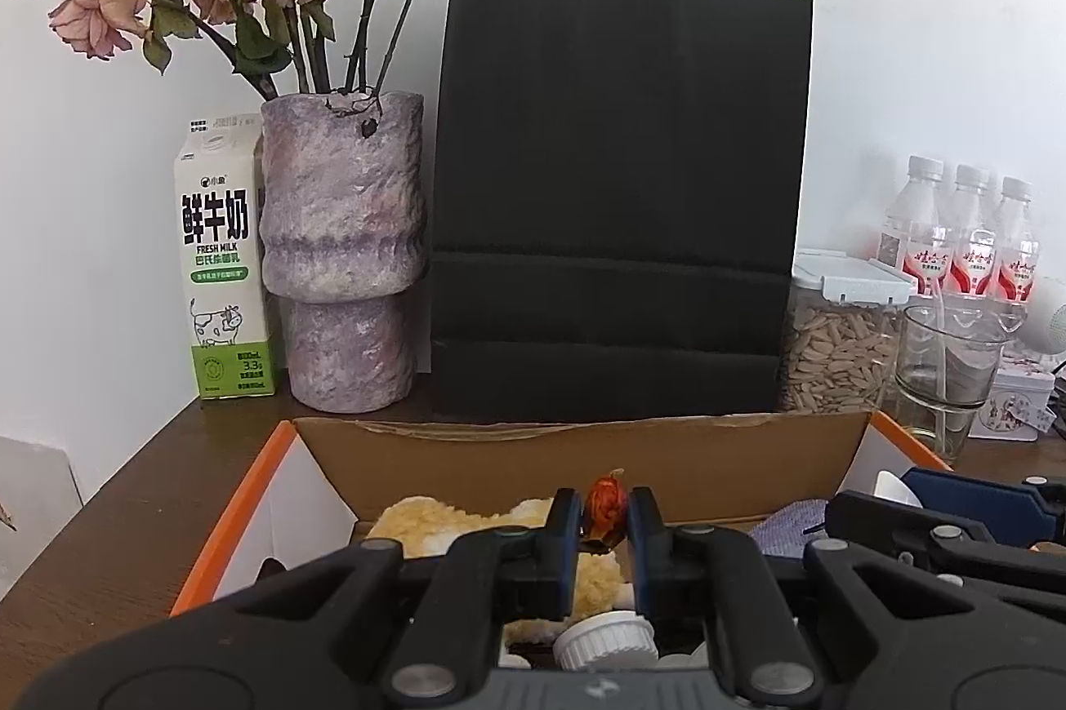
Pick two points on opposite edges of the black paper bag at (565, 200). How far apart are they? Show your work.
Real size ≈ 24.8 cm
Opposite edges: (433, 192), (797, 216)
Apparent size = √((797 − 433)² + (216 − 192)²) = 365 px
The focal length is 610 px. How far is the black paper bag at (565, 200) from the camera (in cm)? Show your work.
Distance = focal length × real size / apparent size = 610 × 24.8 / 365 = 41.4 cm
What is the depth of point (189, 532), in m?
0.284
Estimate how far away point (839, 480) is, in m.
0.346
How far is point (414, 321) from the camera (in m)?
0.463
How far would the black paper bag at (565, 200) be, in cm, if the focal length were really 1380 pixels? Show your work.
Distance = focal length × real size / apparent size = 1380 × 24.8 / 365 = 93.8 cm
